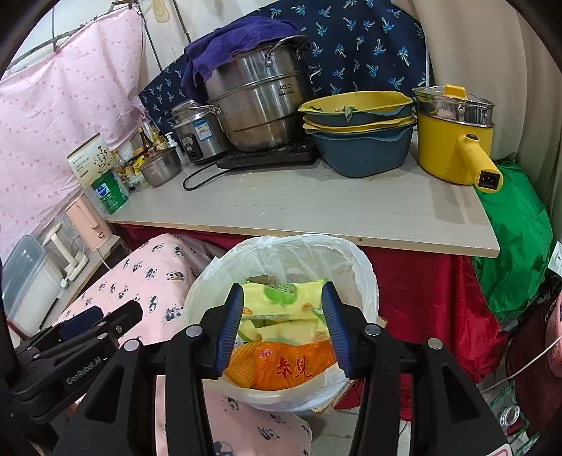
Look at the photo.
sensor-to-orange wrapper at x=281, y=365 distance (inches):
10.0
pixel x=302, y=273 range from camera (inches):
14.2
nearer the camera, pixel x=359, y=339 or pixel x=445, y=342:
pixel x=359, y=339
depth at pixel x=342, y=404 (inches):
25.2
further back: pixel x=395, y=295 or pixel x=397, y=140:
pixel x=395, y=295
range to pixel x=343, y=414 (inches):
24.9
